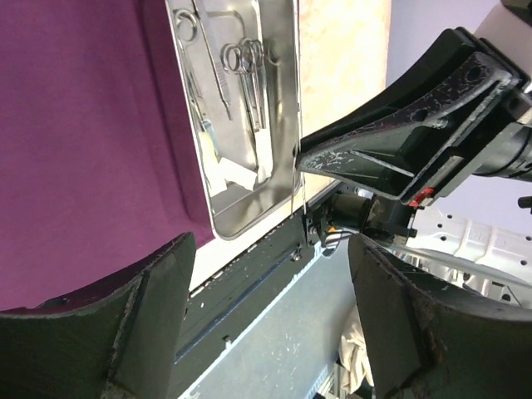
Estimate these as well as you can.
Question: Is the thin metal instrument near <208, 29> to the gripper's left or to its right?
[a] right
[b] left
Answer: b

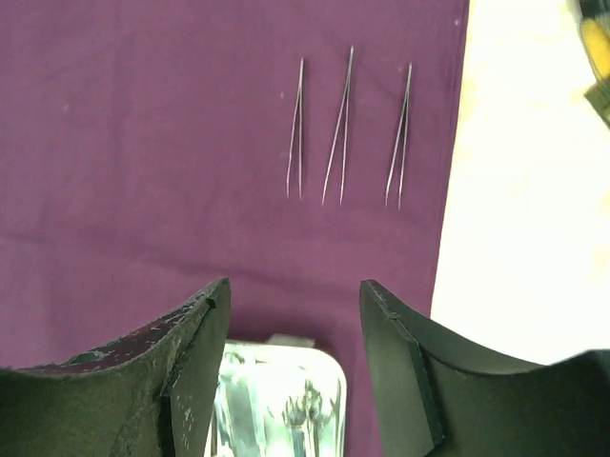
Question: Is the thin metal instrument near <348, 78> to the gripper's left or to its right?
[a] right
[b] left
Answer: a

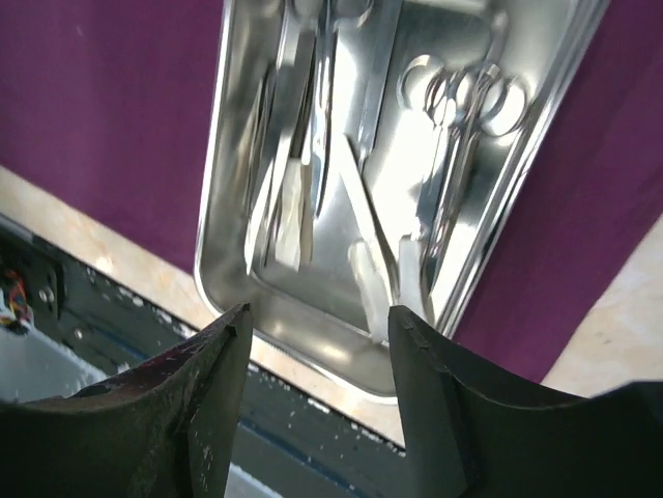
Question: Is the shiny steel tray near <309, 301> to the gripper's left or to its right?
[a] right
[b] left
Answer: b

